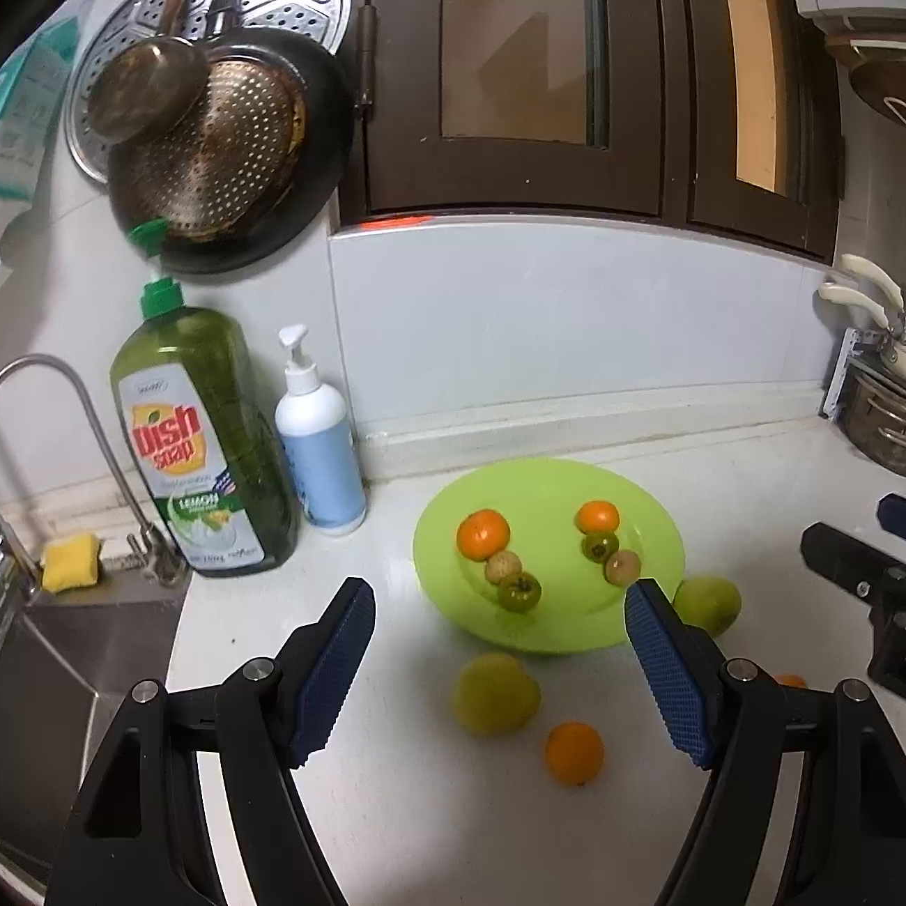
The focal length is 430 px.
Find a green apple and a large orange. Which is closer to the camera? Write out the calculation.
Green apple: at (707, 602), depth ≈ 25.5 cm
Large orange: at (483, 533), depth ≈ 32.1 cm
Comparison: 25.5 < 32.1
Closer to the camera: green apple
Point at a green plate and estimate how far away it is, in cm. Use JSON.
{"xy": [580, 615], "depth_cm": 29.3}
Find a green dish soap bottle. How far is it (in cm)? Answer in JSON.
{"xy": [204, 448], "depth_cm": 24.7}
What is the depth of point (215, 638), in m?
0.266
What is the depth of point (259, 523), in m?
0.303
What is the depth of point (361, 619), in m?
0.104
